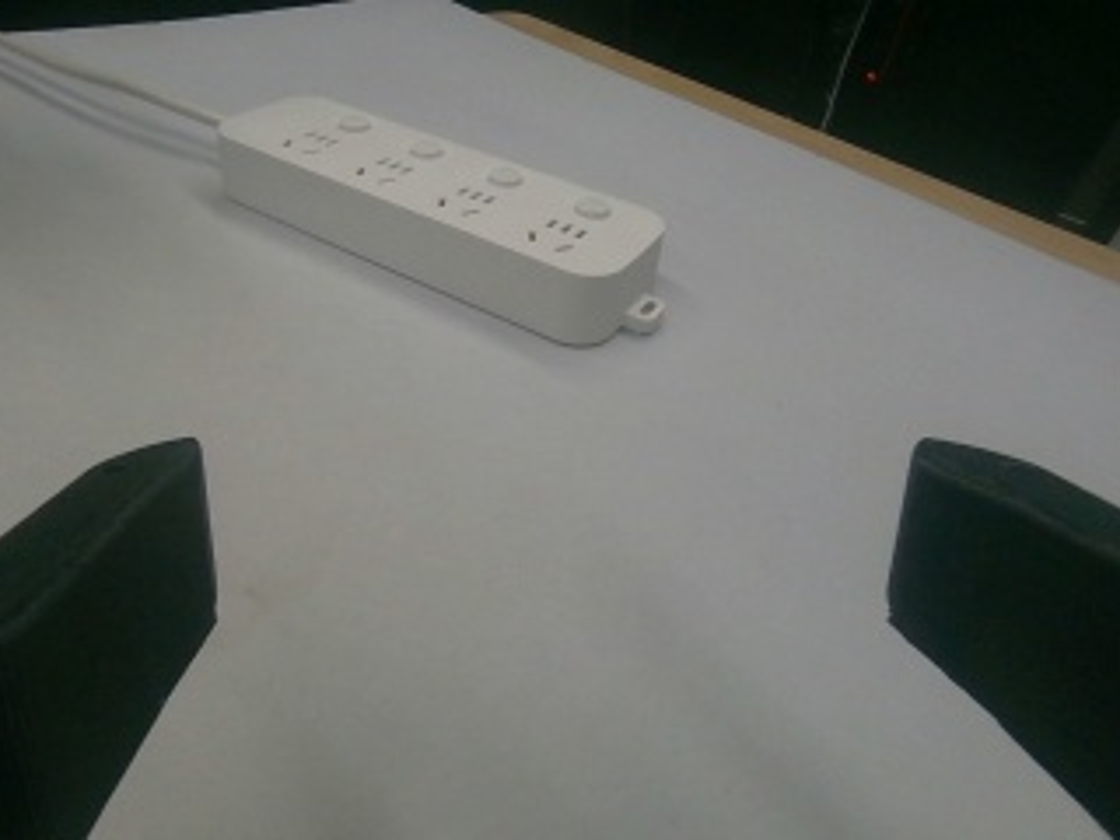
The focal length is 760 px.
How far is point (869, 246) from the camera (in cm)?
37.8
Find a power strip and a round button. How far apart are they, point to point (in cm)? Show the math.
Power strip: pixel (530, 246), depth ~ 28.0 cm
Round button: pixel (593, 208), depth ~ 30.5 cm
Gap in the image plane ~ 3.5 cm
Depth gap = 30.5 - 28.0 = 2.5 cm
Distance = sqrt(gap in the image plane**2 + depth gap**2) = sqrt(3.5**2 + 2.5**2) = 4.3 cm
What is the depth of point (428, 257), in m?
0.302
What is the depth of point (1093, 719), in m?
0.072
